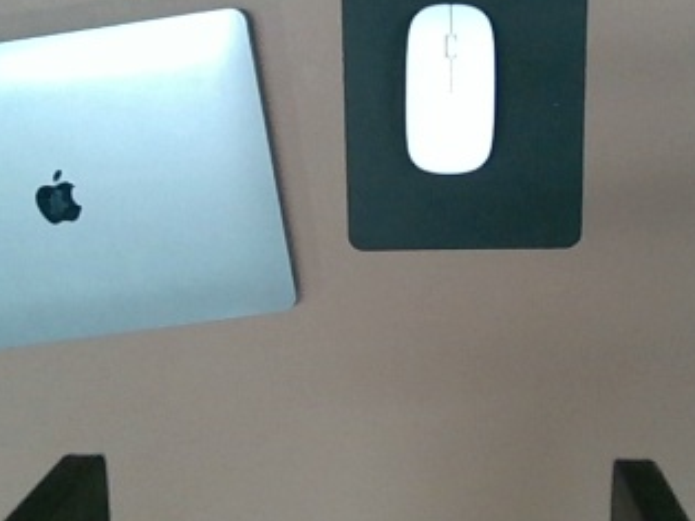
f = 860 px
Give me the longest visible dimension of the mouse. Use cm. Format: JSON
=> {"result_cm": 11.1}
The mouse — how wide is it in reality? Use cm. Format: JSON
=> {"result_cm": 6.0}
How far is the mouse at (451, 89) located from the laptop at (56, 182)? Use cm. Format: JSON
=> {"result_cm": 27.9}
